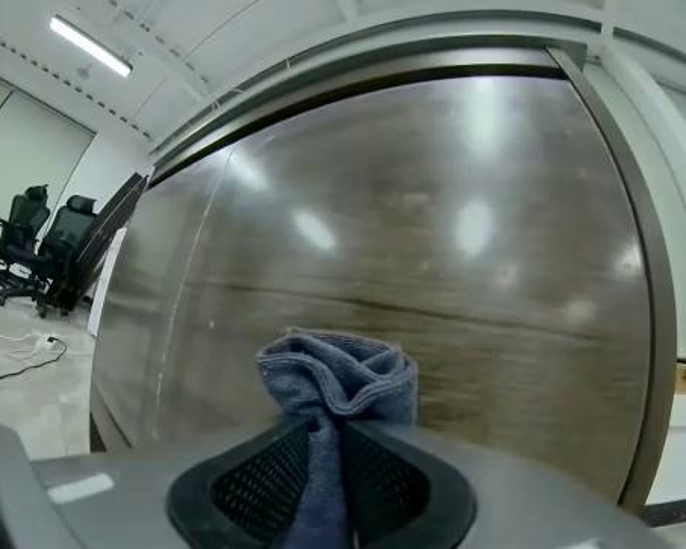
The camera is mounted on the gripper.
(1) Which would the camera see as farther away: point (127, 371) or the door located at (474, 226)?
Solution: point (127, 371)
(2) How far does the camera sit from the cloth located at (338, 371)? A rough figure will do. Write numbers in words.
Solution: ninety-six millimetres
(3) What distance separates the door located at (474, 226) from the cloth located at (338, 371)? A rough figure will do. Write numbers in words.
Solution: ninety-eight millimetres
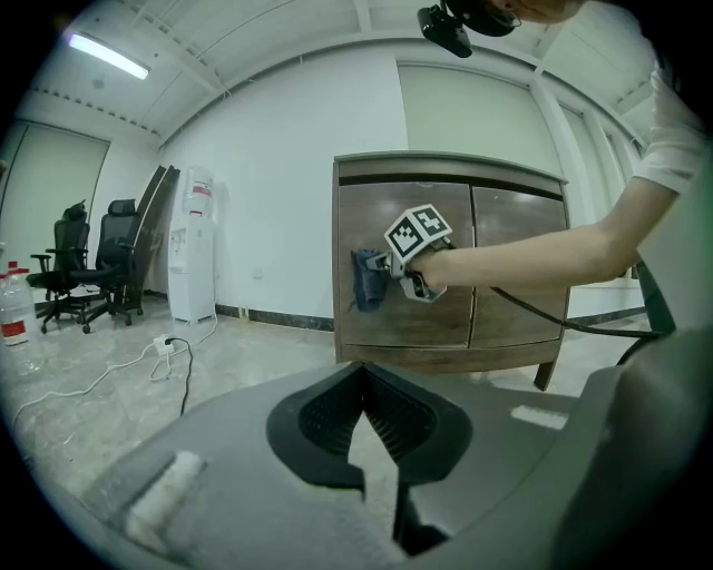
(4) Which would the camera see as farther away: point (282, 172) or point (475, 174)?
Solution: point (282, 172)
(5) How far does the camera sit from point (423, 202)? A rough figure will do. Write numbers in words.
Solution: three hundred ninety-three millimetres
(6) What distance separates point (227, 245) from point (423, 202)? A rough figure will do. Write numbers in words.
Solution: one thousand four hundred thirty-nine millimetres
